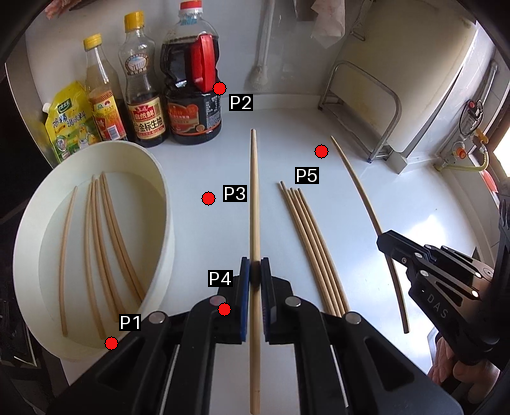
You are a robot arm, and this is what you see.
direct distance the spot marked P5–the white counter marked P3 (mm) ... 243
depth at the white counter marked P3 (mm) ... 277
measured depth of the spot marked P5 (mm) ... 363
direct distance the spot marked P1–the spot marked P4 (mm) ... 191
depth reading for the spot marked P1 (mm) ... 136
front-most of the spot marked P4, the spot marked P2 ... spot marked P4
